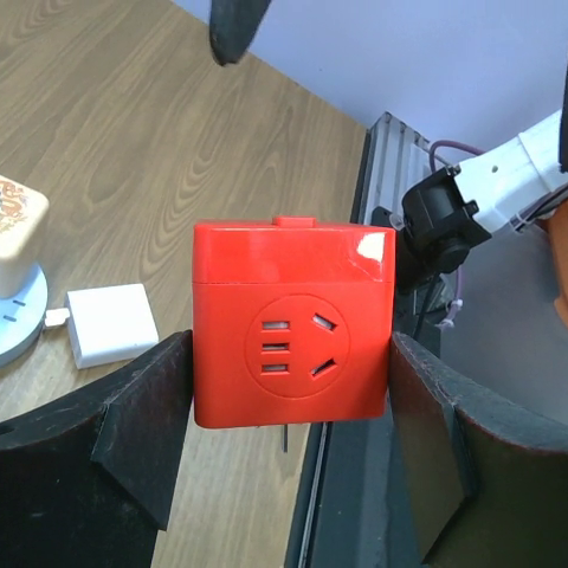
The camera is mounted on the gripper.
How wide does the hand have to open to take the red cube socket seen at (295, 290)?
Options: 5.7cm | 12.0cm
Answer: 5.7cm
